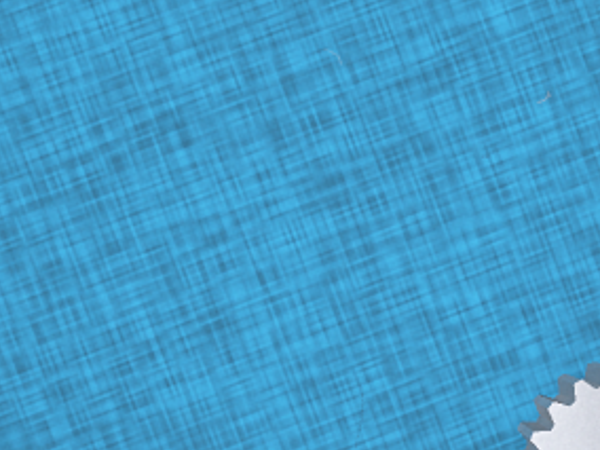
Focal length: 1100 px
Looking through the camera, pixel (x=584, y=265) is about ten inches away.
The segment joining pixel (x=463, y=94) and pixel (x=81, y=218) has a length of four inches.
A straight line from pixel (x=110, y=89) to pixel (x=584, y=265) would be four inches long.
